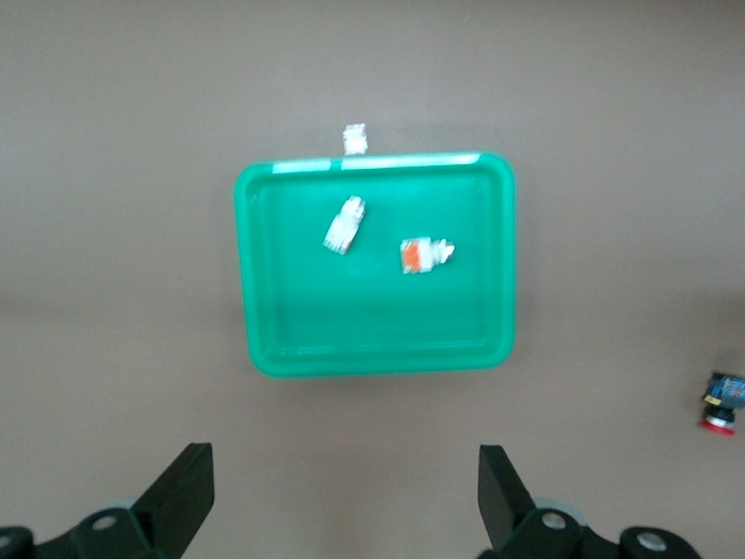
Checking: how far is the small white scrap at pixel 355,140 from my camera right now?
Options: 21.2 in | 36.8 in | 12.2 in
21.2 in
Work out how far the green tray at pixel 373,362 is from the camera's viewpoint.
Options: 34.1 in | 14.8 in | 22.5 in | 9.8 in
22.5 in
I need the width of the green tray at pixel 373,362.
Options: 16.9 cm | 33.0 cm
33.0 cm
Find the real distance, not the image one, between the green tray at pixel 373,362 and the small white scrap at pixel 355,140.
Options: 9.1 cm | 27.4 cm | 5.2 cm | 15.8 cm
27.4 cm
